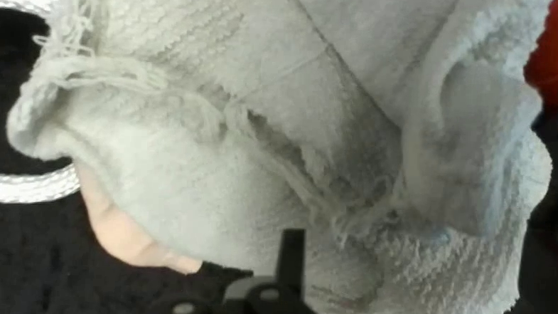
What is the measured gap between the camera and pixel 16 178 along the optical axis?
0.270 metres

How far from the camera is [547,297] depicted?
0.455 feet

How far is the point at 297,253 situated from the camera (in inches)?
5.64

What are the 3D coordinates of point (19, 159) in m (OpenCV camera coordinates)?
(-0.129, 0.002, 0.272)

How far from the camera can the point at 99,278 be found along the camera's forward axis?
0.928 feet

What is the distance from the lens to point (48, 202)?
0.905 ft

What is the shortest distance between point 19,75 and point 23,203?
0.209ft

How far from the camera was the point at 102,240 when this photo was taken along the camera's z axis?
24.3 centimetres

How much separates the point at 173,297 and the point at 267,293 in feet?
0.597

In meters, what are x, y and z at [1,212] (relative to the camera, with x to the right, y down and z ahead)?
(-0.140, 0.029, 0.275)

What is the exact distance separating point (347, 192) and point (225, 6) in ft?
0.233

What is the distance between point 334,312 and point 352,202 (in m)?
0.038

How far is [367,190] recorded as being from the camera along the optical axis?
16.4cm

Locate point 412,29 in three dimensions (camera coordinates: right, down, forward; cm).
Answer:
(3.8, -3.6, 14.9)

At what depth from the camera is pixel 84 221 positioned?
279 millimetres

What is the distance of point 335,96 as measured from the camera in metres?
0.164
